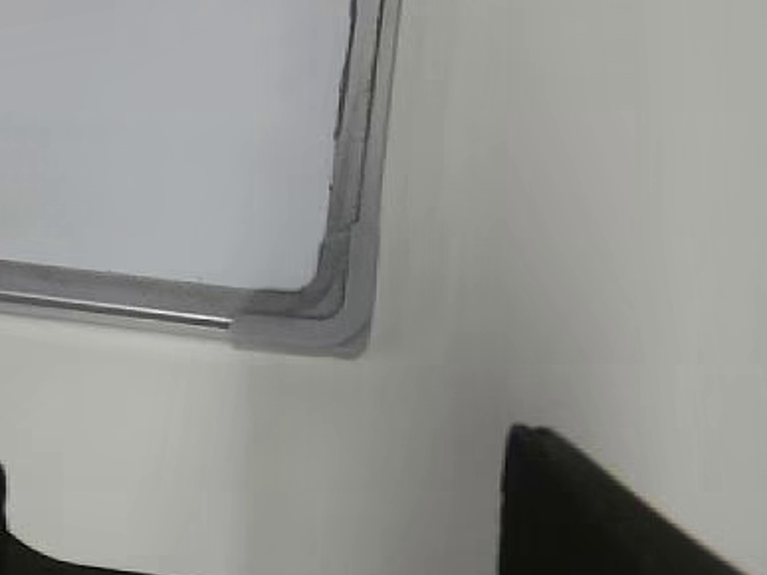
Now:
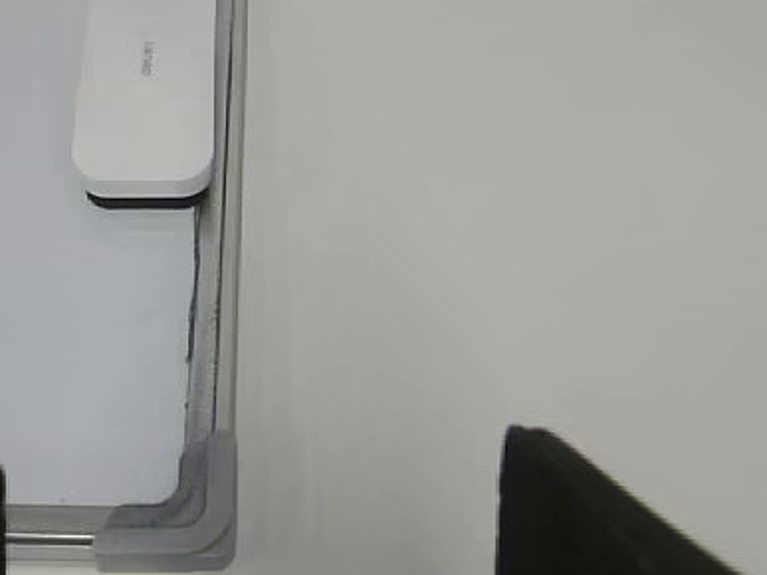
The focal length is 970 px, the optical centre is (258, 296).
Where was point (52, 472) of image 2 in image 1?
[188, 250]
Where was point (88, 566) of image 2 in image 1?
[223, 342]
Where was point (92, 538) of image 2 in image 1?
[228, 321]
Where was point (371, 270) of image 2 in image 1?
[550, 40]
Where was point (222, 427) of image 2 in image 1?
[367, 214]
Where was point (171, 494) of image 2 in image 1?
[308, 282]
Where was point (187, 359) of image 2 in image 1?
[334, 135]
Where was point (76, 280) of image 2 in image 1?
[219, 33]
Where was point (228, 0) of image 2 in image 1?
out of view
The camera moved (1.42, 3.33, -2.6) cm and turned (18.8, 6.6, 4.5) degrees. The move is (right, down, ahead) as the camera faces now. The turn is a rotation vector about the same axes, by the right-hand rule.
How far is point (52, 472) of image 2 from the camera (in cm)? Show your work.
Match in image 1: (188, 250)
Lens distortion: small
With the camera's turn undone = (188, 250) rotated by (-18.8, -6.6, -4.5) degrees = (78, 588)
Parallax in y = 588 - 472 = 116 px
Pixels from centre = 588 - 296 = 292 px
Depth = (focal length * move down - pixels from centre * move ahead) / parallax = (970 * 3.33 - 292 * (-2.6)) / 116 = (3230.1 - (-759.2)) / 116 = 3989.3 / 116 = 34.4 cm
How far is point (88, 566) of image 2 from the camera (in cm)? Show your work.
Match in image 1: (223, 342)
Lens distortion: small
With the camera's turn undone = (223, 342) rotated by (-18.8, -6.6, -4.5) degrees = (120, 689)
Parallax in y = 689 - 566 = 123 px
Pixels from centre = 689 - 296 = 393 px
Depth = (focal length * move down - pixels from centre * move ahead) / parallax = (970 * 3.33 - 393 * (-2.6)) / 123 = (3230.1 - (-1021.8)) / 123 = 4251.9 / 123 = 34.6 cm
